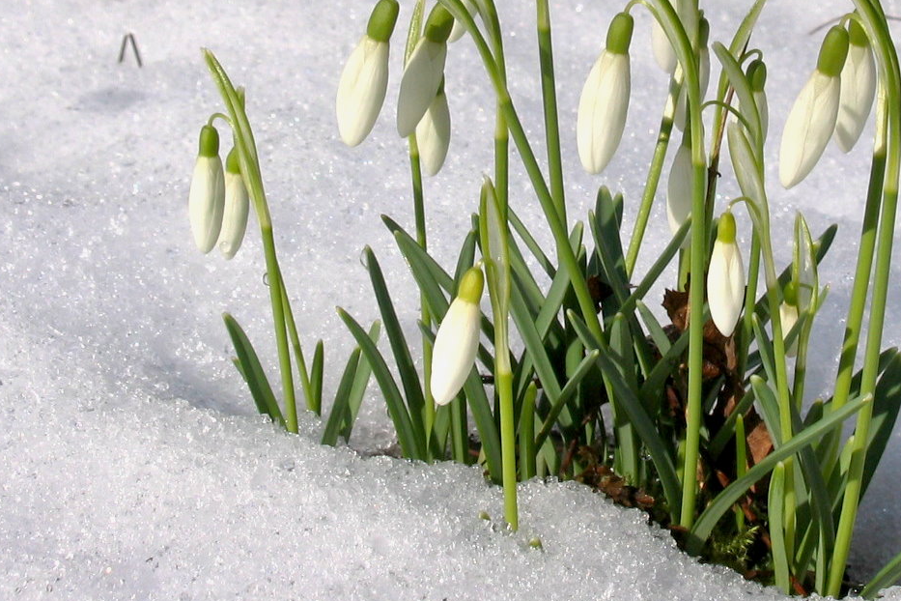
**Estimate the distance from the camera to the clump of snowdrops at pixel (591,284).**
36.9cm.

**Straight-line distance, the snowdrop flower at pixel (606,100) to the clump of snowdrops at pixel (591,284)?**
6.1cm.

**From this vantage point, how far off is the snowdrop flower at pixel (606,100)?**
31.6cm.

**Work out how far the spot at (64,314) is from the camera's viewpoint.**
41.3cm.

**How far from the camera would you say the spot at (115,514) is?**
35.7cm.

